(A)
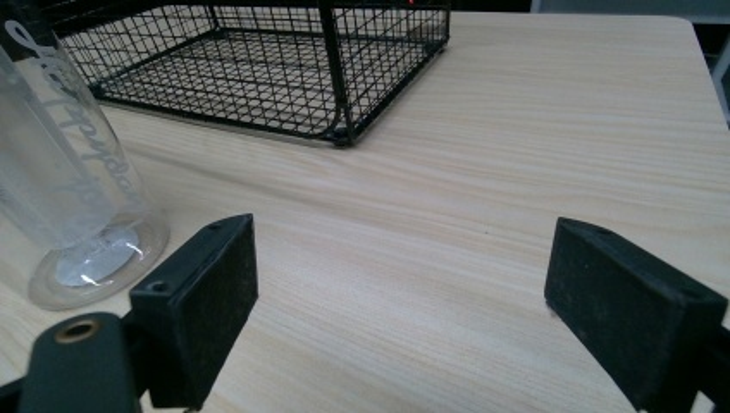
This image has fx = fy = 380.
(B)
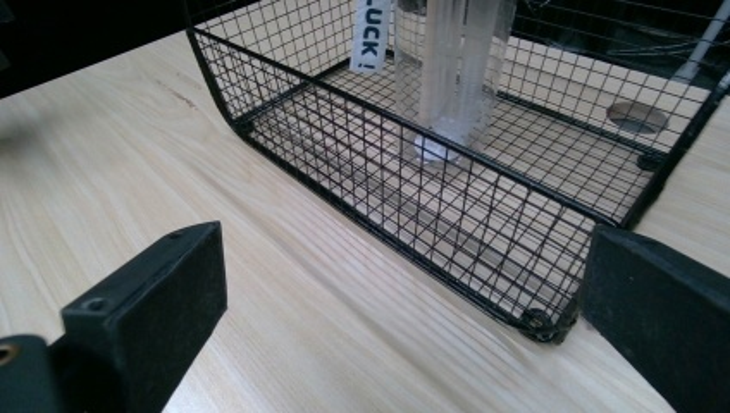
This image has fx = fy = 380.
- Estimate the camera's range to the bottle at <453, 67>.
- 22.6 centimetres.
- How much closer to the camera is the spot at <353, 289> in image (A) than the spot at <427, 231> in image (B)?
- 9.4 centimetres.
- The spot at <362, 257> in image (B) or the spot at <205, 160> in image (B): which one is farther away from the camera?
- The spot at <205, 160> in image (B).
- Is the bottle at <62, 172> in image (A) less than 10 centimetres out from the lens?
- No.
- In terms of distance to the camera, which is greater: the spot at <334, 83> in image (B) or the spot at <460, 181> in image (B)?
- The spot at <334, 83> in image (B).
